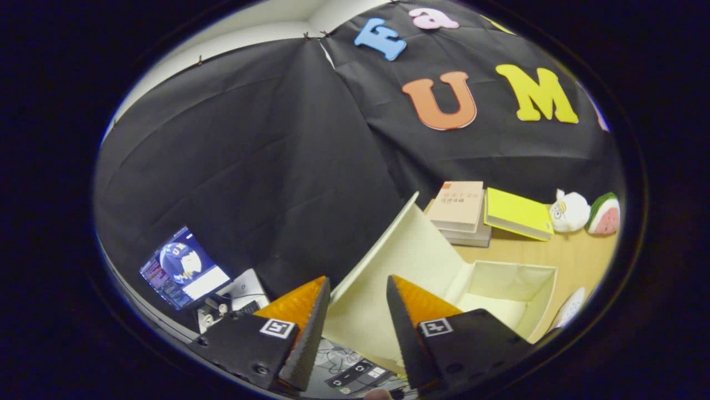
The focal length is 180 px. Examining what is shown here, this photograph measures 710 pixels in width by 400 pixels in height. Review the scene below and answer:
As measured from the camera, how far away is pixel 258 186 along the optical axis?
0.659m

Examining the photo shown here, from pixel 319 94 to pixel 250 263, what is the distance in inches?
39.08

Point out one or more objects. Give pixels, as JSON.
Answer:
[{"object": "white shoe", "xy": [569, 307]}, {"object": "yellow book", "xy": [516, 214]}, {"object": "watermelon plush", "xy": [606, 214]}, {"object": "monitor", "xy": [183, 269]}, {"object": "cream storage box", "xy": [541, 289]}, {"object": "white plush toy", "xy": [571, 211]}]

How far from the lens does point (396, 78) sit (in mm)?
653

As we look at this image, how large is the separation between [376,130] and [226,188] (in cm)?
81.5

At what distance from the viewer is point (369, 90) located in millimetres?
782

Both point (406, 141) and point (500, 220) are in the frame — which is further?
point (406, 141)

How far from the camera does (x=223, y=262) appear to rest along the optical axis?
570 millimetres

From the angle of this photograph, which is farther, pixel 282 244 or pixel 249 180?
pixel 282 244

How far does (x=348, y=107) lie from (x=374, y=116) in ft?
0.510

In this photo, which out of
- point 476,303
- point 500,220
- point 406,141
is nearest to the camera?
point 476,303

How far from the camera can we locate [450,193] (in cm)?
58.0

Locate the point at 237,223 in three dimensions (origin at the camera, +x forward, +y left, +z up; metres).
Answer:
(0.621, 0.516, -0.089)

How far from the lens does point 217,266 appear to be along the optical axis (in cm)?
46.8

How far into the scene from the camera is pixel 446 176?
2.630 feet

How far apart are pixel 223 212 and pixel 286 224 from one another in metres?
0.294

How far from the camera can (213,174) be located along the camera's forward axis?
53.4 centimetres

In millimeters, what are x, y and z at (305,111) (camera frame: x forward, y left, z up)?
(715, 259, 509)
